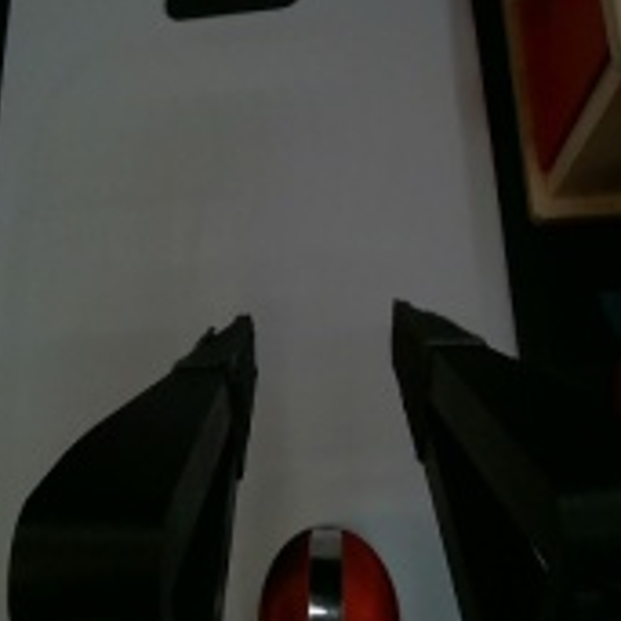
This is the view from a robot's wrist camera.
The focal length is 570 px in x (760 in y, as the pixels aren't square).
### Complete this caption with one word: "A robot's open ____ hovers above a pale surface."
Gripper

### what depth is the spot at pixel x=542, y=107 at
26.7 cm.

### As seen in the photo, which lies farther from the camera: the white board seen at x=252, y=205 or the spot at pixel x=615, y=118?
The white board seen at x=252, y=205.

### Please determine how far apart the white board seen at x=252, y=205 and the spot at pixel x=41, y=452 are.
13.2 cm.

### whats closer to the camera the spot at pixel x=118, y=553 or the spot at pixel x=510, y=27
The spot at pixel x=118, y=553.

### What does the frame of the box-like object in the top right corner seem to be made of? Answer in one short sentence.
It seems to be made of light-colored wood.

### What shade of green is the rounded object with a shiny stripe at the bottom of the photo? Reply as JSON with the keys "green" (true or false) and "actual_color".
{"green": false, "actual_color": "red"}

